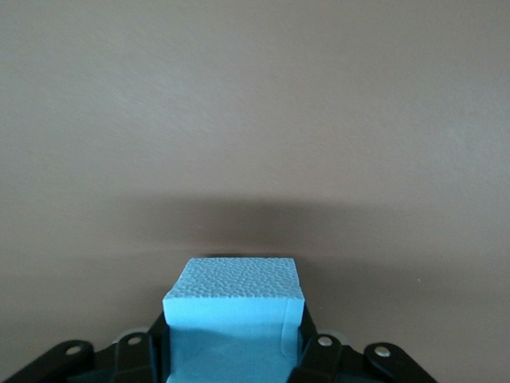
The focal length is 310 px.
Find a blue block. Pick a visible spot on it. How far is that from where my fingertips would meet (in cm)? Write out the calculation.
Where the fingertips would meet: pixel (238, 311), depth ≈ 16.4 cm
Blue block: pixel (233, 310), depth ≈ 12.7 cm
Ahead = object depth - fingertip depth = 12.7 - 16.4 = -3.7 cm
Right of the fingertips ≈ 0.0 cm
Down from the fingertips ≈ -1.5 cm
Total distance = √(ahead² + right² + down²) = √((-3.7)² + 0.0² + (-1.5)²) = 4.0 cm
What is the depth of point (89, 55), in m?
0.163
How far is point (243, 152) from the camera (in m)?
0.177
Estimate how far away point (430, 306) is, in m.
0.205
